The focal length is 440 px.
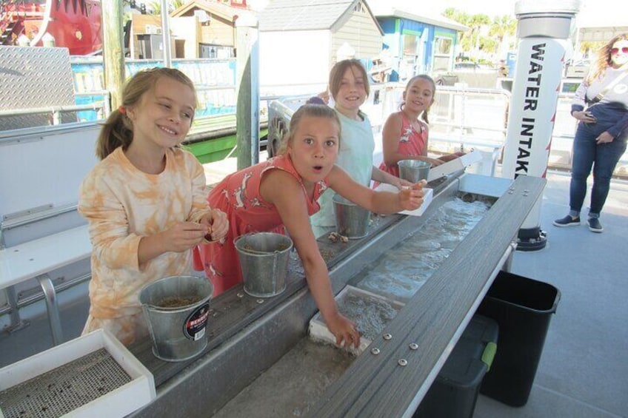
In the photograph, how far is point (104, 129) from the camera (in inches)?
62.1

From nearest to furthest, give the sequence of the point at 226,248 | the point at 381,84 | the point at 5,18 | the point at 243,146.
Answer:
the point at 226,248 < the point at 243,146 < the point at 381,84 < the point at 5,18

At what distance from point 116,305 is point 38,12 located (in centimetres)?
1341

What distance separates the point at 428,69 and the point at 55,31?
19369mm

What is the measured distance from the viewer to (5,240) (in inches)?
118

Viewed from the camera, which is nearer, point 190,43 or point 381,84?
point 381,84

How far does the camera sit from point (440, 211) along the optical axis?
2.75 metres

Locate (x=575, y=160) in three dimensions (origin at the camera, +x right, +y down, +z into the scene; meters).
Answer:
(2.79, -0.52, 4.68)

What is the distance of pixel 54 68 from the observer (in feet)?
12.1

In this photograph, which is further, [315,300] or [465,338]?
[465,338]

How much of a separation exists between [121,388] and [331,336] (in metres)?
0.72

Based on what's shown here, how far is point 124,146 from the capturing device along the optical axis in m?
1.54

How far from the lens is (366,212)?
1896 mm

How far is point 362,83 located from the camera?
259 centimetres

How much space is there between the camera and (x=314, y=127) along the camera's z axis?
5.12 ft

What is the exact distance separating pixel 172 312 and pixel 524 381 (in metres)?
2.03

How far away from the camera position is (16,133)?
9.75ft

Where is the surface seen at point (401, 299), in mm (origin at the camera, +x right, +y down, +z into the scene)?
(328, 341, 1649)

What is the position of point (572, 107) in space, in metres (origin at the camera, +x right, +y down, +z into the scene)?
(2.75, -1.08, 4.65)

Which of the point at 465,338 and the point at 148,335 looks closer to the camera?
the point at 148,335

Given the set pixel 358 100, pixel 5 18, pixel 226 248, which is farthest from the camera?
pixel 5 18

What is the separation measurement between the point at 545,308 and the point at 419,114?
5.02ft

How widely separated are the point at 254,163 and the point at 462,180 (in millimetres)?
2675
